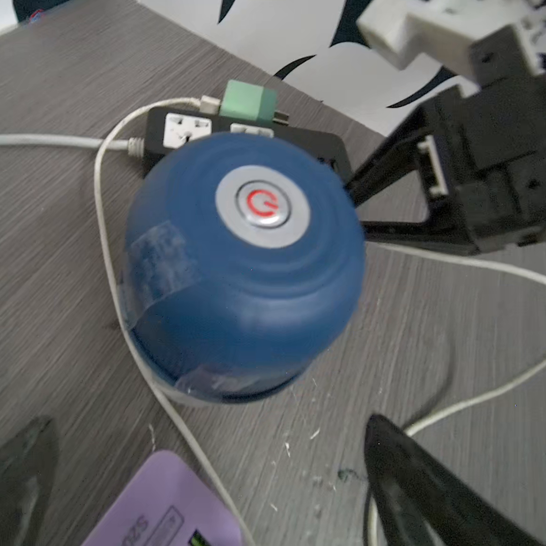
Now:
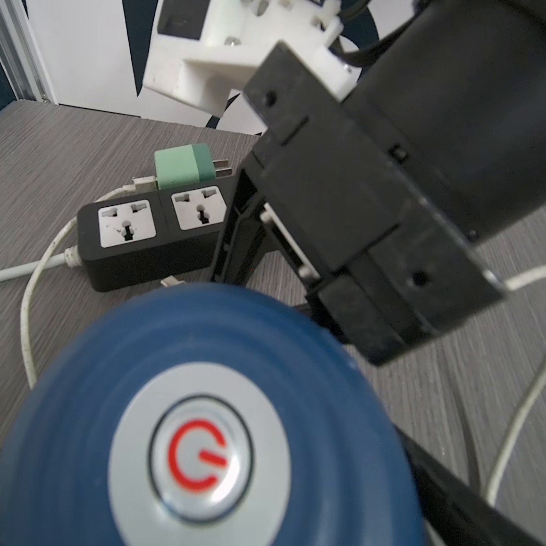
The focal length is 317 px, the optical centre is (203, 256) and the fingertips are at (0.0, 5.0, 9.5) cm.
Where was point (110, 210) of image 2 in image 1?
[177, 117]
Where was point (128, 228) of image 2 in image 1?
[188, 138]
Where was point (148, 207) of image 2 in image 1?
[209, 127]
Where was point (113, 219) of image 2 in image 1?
[178, 126]
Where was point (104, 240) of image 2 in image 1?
[167, 141]
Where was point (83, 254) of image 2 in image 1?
[148, 145]
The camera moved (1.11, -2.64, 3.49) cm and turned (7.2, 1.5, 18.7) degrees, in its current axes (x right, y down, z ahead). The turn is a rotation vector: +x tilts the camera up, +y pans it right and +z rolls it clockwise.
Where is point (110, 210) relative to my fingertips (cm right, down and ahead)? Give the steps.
Same point in image 1: (177, 117)
Lens distortion: small, but non-square pixels can throw off triangulation
Estimated depth ≈ 21.2 cm
Right of the camera ≈ -6.2 cm
Down from the camera ≈ -2.9 cm
From the fingertips = (right, down, depth) - fingertips = (-6.2, -2.9, 21.2) - (0.0, 5.0, 9.5) = (-6.2, -7.9, 11.7) cm
Between the fingers? no
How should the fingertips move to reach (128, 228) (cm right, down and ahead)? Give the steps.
Same point in image 1: (188, 138)
Lens distortion: small, but non-square pixels can throw off triangulation
Estimated depth ≈ 20.2 cm
Right of the camera = (x - centre x) · depth / focal length = (128 - 203) · 20.2 / 317 = -4.8 cm
Down from the camera = (y - centre y) · depth / focal length = (228 - 256) · 20.2 / 317 = -1.8 cm
From the fingertips = (right, down, depth) - fingertips = (-4.8, -1.8, 20.2) - (0.0, 5.0, 9.5) = (-4.8, -6.8, 10.7) cm
Between the fingers? no
